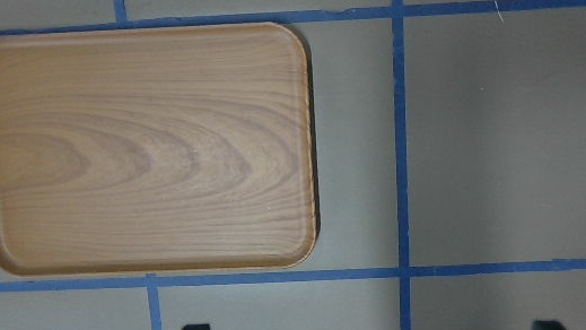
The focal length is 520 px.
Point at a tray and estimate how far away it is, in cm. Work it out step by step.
Location: (141, 148)
Edges: (133, 30), (145, 270)
Apparent size = √((145 - 133)² + (270 - 30)²) = 240 px
Actual size ≈ 22.4 cm
Distance from the camera = focal length × actual size / apparent size = 520 × 22.4 / 240 = 48.5 cm
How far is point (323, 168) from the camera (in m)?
0.485
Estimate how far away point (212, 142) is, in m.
0.480
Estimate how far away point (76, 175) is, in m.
0.488
